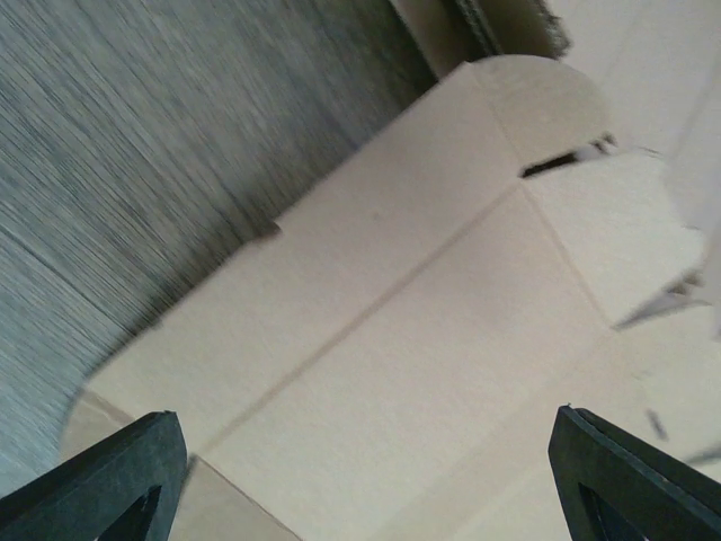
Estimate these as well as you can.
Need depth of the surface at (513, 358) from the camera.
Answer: roughly 20.3 centimeters
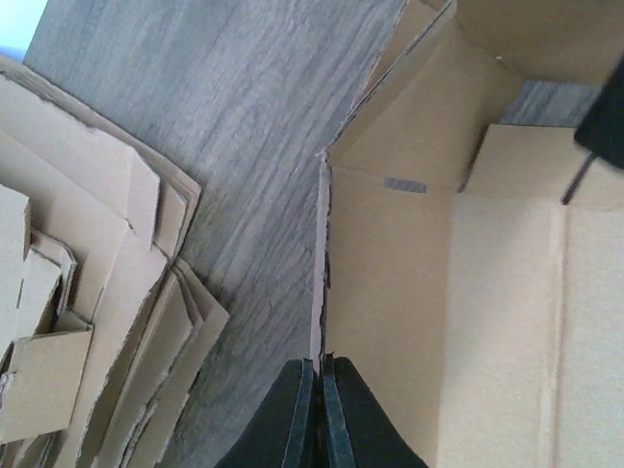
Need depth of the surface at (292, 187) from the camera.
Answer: roughly 27.9 centimeters
